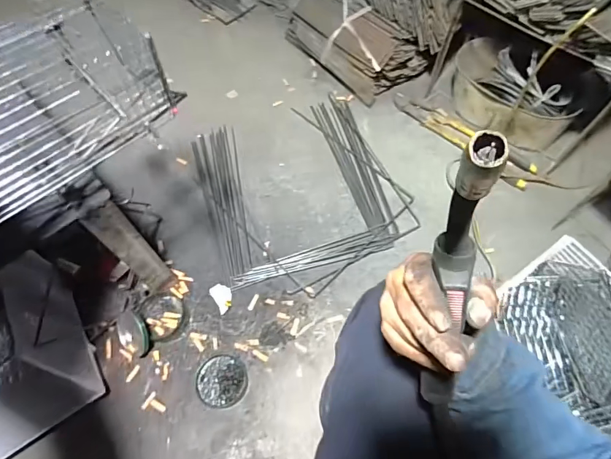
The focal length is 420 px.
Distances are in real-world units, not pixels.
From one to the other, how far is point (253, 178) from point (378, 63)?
1.439 feet

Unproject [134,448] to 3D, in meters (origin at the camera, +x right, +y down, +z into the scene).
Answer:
(-0.311, 0.399, 0.817)

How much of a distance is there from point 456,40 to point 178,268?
98.2cm

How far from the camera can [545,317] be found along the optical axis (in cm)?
61.5

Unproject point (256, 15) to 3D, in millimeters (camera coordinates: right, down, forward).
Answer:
(-160, -701, 1334)

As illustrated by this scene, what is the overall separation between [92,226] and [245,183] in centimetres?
49.0

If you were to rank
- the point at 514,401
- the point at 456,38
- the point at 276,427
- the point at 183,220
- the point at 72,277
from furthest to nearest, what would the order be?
the point at 456,38
the point at 183,220
the point at 72,277
the point at 276,427
the point at 514,401

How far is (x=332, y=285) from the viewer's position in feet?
3.071

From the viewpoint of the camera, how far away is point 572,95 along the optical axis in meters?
0.943

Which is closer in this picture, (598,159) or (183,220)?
(183,220)

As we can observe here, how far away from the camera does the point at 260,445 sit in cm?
81.5

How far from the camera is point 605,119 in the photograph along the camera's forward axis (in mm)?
1126

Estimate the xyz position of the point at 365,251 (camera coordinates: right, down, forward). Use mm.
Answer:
(140, 49, 955)

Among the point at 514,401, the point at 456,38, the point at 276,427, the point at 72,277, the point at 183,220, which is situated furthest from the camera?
the point at 456,38

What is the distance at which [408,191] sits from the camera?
1034 mm

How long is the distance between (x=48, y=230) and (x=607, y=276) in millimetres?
857

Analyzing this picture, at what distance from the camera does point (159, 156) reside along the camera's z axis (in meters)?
1.082

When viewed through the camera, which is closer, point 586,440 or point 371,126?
point 586,440

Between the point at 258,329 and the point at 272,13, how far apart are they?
1.013 m

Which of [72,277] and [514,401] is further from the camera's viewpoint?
[72,277]

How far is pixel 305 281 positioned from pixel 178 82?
0.701 meters

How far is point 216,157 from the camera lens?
3.654ft

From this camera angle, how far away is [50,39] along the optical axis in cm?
48.8
